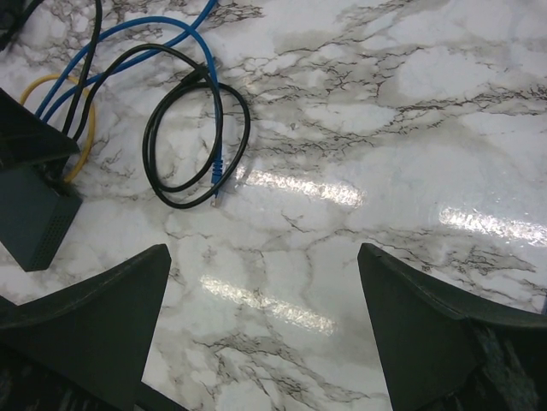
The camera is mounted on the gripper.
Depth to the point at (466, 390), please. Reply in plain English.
In this image, the depth of the point at (466, 390) is roughly 6.7 centimetres.
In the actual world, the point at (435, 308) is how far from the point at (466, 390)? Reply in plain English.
From the point at (435, 308) to the point at (466, 390) it is 1.7 centimetres.
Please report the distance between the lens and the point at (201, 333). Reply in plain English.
From the viewpoint of this photo, the point at (201, 333) is 30.8 centimetres away.
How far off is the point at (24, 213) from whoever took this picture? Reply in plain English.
The point at (24, 213) sits 37.2 centimetres from the camera.
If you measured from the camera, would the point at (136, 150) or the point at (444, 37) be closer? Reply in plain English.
Of the point at (136, 150) and the point at (444, 37), the lower depth value goes to the point at (444, 37).
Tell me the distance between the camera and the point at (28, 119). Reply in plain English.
The z-distance from the camera to the point at (28, 119) is 29.4 centimetres.
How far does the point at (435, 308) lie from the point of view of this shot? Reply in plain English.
The camera is separated from the point at (435, 308) by 7.8 centimetres.
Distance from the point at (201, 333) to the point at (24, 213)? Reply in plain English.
As the crow flies, the point at (24, 213) to the point at (201, 333) is 24.8 centimetres.
